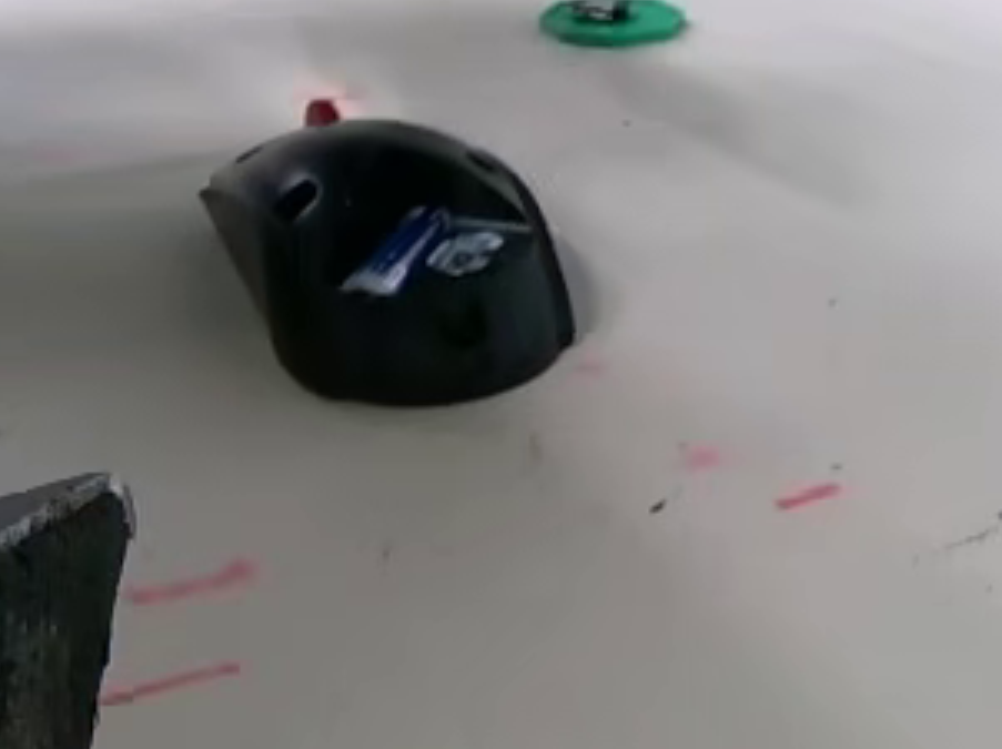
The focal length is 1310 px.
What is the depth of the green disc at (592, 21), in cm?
45.4
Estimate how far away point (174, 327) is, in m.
0.295
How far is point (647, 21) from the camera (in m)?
0.452
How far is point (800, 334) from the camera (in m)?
0.282
